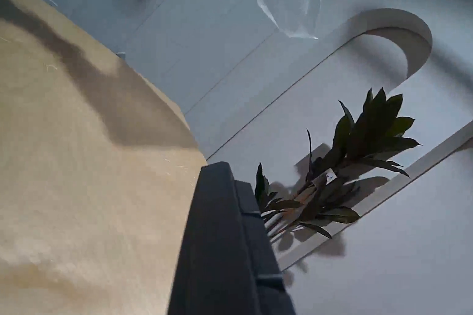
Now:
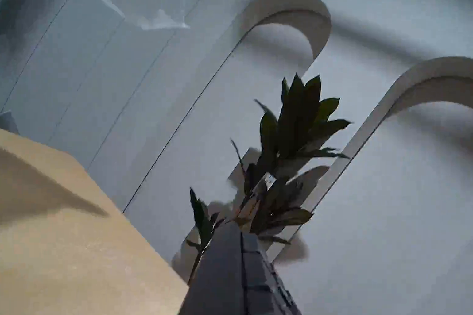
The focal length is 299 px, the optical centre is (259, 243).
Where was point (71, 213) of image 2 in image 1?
[174, 141]
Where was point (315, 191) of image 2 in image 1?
[369, 198]
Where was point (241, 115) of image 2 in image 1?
[323, 111]
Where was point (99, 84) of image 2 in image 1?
[208, 50]
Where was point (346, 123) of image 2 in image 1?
[416, 144]
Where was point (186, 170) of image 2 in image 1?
[261, 146]
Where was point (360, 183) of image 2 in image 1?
[414, 203]
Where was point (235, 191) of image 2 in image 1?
[298, 178]
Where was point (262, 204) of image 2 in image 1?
[318, 195]
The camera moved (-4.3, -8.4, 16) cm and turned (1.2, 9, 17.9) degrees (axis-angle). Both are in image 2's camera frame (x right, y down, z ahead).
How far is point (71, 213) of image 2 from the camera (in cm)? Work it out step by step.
Same point in image 1: (174, 141)
Lens distortion: too large to triangulate
Depth: about 47.7 cm
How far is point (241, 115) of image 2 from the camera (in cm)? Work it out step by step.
Same point in image 1: (323, 111)
Lens distortion: small
Without the rotation = (323, 111) rotated by (-1.2, -9, -17.9) degrees = (234, 114)
Parallax in x = 234 - 241 = -7 px, too small to triangulate
Depth: about 203.0 cm
